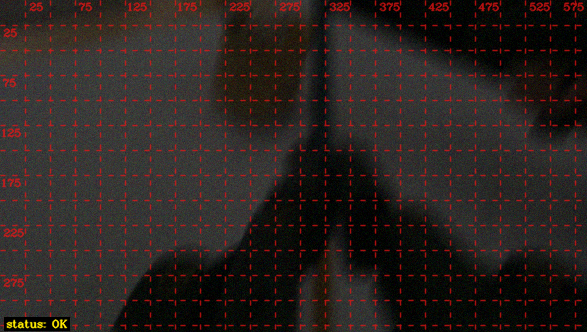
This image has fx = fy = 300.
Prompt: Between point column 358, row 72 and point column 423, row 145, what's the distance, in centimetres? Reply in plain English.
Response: Around 13.6 cm, point to point.

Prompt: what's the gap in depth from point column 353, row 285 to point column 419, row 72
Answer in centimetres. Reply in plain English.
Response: Close to 22.6 cm.

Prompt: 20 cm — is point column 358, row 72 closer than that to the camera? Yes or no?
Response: No

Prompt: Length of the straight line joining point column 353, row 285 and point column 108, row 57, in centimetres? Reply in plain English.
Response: Approximately 31.6 cm.

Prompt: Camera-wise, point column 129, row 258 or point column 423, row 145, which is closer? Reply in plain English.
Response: Point column 129, row 258, by the look of it.

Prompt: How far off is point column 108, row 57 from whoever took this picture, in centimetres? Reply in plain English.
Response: I'd say 30.5 cm.

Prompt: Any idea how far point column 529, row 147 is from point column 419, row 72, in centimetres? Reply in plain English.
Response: I get 16.2 cm.

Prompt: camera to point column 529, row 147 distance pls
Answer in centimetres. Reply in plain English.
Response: Depth: 34.1 cm.

